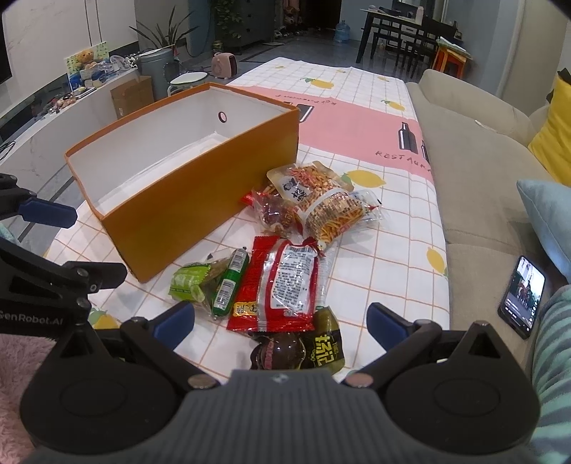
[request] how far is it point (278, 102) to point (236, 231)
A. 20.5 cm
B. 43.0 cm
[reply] A.
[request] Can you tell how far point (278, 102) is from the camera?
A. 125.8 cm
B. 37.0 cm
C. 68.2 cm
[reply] B.
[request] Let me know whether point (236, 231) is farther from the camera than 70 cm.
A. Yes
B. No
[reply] B.
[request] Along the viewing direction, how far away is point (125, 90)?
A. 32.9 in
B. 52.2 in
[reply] B.
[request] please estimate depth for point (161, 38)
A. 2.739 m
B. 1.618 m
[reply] B.
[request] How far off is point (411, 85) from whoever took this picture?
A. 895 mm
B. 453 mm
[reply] A.
